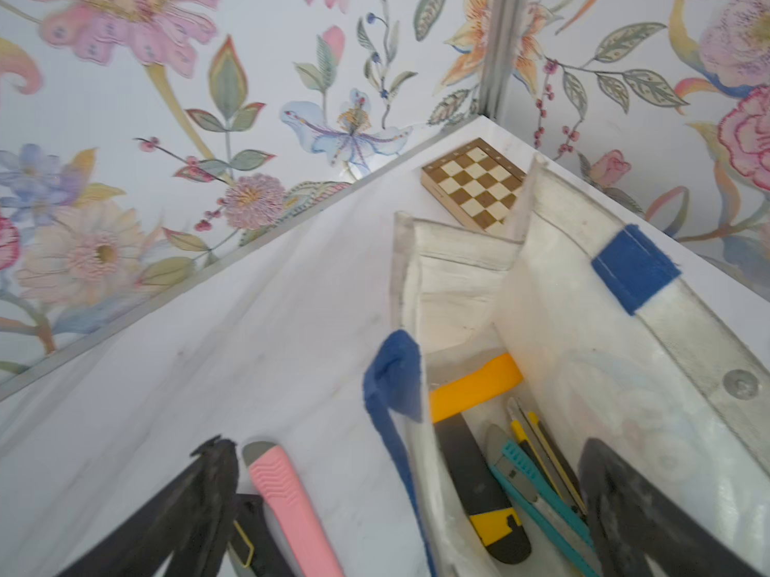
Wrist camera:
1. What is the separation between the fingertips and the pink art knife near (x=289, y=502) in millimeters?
294 millimeters
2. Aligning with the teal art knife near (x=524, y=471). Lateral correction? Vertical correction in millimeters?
107 millimeters to the right, 221 millimeters down
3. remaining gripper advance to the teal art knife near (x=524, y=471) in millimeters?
145 millimeters
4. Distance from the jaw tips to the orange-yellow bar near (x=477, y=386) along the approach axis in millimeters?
201 millimeters
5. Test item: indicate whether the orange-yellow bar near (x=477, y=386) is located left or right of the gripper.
right
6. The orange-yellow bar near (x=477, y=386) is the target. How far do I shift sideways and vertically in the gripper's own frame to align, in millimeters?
69 millimeters to the right, 176 millimeters down
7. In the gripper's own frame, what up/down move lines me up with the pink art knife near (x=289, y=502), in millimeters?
239 millimeters down
